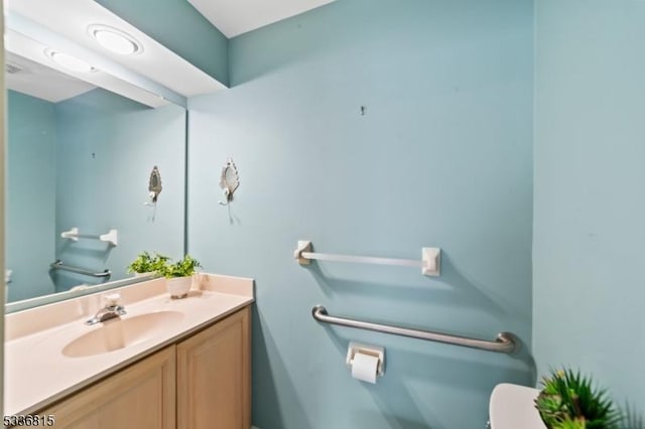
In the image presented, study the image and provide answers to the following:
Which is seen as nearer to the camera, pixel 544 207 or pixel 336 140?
pixel 544 207

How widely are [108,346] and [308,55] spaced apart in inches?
66.0

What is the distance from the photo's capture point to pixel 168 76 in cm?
138

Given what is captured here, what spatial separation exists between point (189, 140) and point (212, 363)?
1299 millimetres

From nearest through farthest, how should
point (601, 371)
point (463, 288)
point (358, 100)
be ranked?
point (601, 371)
point (463, 288)
point (358, 100)

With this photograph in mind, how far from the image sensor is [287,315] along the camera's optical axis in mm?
1318

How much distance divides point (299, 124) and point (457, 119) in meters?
0.74

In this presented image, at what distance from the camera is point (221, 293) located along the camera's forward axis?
147 cm

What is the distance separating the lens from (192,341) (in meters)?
1.04

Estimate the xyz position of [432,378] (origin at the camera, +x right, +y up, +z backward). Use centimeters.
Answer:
(47, -70, -104)

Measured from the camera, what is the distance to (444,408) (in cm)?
102

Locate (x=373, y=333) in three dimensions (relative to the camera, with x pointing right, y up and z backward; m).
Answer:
(0.24, -0.56, -1.14)

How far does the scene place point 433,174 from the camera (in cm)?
104

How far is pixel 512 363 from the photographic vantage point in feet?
3.04

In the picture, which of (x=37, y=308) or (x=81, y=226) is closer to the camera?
(x=37, y=308)

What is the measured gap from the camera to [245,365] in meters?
1.34

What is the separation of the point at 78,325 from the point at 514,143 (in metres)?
1.95

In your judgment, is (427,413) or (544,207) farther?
(427,413)

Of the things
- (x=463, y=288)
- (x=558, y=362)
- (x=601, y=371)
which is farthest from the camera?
(x=463, y=288)

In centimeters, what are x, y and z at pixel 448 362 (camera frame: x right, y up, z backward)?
(53, -61, -102)

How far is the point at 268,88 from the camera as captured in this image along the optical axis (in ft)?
4.54

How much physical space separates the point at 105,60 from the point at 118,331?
4.24ft

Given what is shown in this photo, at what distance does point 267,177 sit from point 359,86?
664 millimetres
